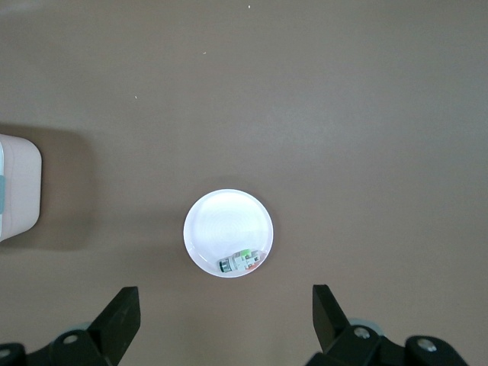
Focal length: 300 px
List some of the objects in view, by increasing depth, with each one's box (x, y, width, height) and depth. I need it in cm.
white plastic container: [0, 134, 41, 108], 54.4 cm
white round plate: [184, 189, 89, 89], 61.7 cm

